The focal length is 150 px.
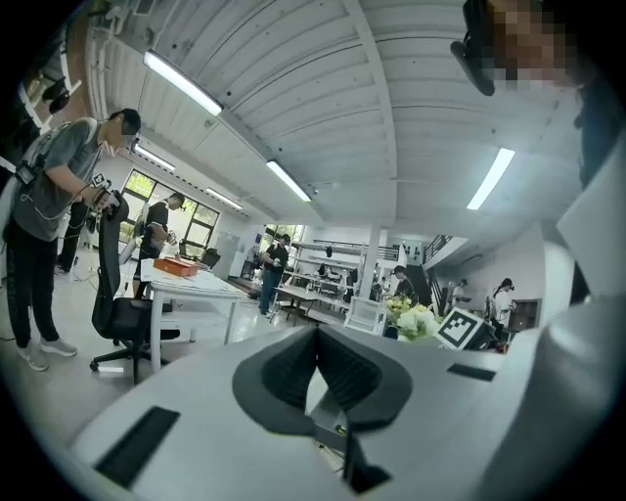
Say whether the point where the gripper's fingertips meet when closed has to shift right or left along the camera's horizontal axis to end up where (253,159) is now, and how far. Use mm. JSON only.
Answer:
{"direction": "left", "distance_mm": 1139}

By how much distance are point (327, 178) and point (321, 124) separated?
1136 mm

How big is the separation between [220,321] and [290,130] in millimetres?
2401

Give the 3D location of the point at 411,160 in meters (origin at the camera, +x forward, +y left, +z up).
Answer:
(1.701, -1.432, 1.313)

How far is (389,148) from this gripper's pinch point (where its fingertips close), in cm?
209.3

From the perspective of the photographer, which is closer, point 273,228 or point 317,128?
point 317,128

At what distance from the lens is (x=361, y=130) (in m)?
1.52

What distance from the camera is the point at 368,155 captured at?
187.6 centimetres

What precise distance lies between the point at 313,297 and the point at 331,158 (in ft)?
7.91

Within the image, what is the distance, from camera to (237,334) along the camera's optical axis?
1755mm

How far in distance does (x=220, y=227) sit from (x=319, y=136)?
4.25m

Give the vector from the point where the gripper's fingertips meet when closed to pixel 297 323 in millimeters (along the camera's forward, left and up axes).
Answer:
(2734, 314, -1441)

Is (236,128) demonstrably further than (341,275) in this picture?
No

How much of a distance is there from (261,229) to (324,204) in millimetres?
2874

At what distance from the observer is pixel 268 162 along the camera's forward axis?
2.02 metres

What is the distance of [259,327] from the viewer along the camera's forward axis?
7.223 ft

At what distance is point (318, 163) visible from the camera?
2337 millimetres

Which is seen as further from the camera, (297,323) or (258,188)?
(258,188)

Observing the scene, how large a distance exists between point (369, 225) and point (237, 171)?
3.47 meters

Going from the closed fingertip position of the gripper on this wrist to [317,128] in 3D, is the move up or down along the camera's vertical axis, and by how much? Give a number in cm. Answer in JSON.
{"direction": "up", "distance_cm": 170.5}

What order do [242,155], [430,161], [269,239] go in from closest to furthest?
[430,161]
[242,155]
[269,239]

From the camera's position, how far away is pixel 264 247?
5158 millimetres

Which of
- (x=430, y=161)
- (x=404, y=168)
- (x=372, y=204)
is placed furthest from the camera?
(x=372, y=204)

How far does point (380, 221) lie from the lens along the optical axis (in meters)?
3.45

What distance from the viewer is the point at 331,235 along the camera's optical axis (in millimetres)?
5314

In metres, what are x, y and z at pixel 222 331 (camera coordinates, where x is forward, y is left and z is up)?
(1.669, 1.224, -1.090)

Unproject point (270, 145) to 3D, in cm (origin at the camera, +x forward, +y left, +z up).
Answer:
(207.2, 69.7, 175.2)
